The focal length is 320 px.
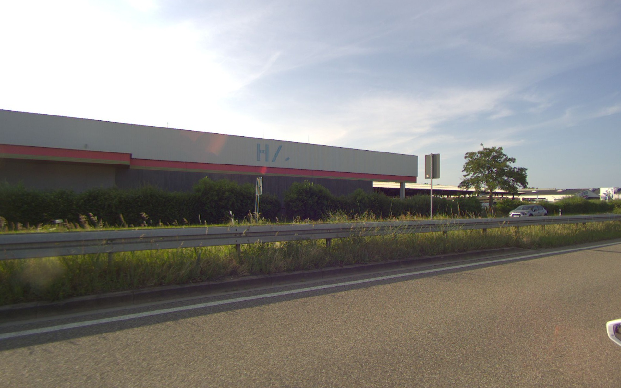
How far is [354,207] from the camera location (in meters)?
35.2

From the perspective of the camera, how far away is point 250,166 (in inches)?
1560

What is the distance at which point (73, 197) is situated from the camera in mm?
22621

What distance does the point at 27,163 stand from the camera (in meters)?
29.1

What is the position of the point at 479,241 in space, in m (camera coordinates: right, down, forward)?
(4.65, 1.25, 8.73)

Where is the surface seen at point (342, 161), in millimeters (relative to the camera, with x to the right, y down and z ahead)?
(4694, -4620, 46458)

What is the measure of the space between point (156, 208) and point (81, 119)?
1391 cm

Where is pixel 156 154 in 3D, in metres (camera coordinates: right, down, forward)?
(-16.38, -4.01, 34.19)

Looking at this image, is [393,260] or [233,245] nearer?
[233,245]

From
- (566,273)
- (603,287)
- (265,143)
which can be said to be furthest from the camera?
(265,143)

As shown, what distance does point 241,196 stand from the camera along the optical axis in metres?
29.3

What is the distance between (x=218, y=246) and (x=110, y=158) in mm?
27860

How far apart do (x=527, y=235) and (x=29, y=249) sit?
40.1 feet

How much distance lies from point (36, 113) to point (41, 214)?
13.0 metres

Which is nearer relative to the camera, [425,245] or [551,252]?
[425,245]

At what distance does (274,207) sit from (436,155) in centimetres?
2144

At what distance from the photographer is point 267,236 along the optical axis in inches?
239

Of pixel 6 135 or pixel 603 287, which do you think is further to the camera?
pixel 6 135

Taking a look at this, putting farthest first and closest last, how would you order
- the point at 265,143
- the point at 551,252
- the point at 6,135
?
the point at 265,143 > the point at 6,135 > the point at 551,252

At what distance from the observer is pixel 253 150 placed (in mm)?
39673

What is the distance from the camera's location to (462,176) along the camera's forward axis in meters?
54.1

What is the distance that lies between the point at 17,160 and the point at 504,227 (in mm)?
37525

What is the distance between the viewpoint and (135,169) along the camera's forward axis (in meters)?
33.3
